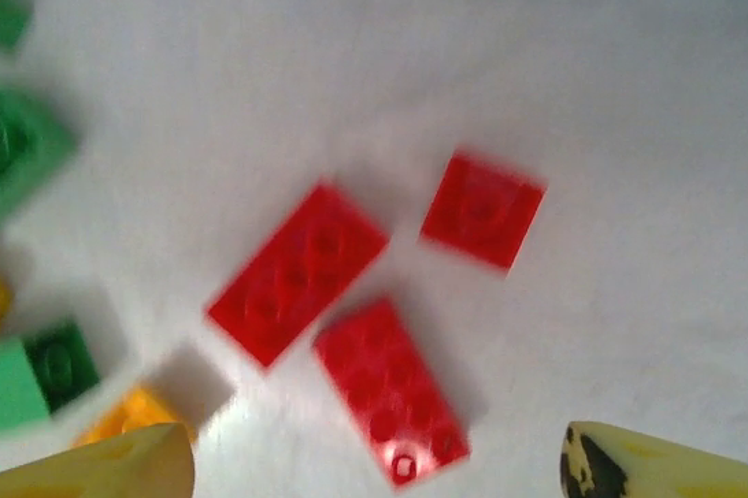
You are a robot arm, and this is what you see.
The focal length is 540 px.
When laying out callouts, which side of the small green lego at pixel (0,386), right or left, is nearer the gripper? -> right
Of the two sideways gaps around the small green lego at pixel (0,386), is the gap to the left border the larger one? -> no
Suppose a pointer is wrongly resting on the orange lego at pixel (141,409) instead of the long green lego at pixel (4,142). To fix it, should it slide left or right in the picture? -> left
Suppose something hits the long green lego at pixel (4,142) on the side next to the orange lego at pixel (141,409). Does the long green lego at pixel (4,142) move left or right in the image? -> left
